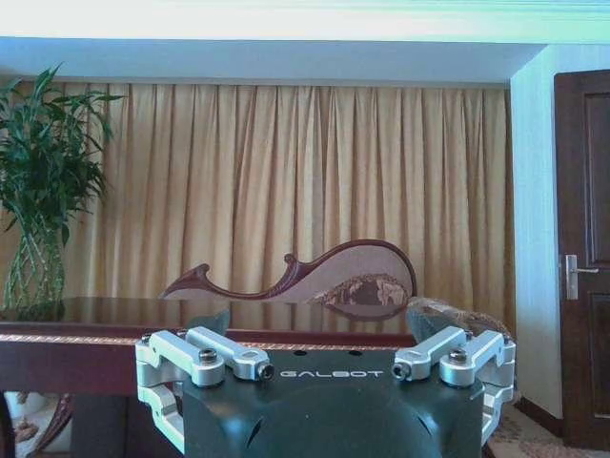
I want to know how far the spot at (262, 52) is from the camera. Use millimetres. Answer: approximately 2391 mm
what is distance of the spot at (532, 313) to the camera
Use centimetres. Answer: approximately 228.9 cm
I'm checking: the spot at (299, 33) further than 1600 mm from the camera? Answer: yes
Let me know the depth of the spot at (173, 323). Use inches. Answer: approximately 32.5 in
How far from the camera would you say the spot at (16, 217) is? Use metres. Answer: approximately 2.300 m
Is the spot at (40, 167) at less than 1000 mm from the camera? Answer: no
